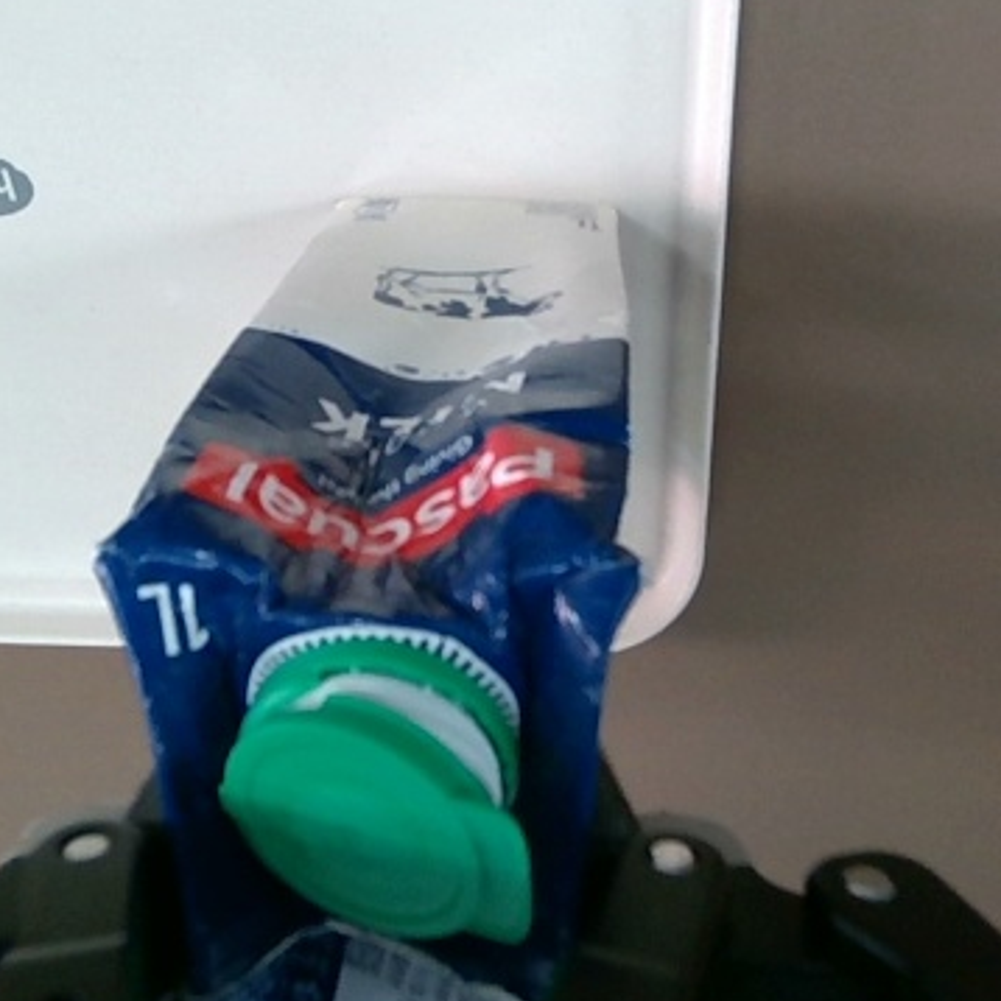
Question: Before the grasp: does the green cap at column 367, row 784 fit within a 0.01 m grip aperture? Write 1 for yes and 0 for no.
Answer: 0

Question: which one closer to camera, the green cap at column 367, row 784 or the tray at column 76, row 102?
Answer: The green cap

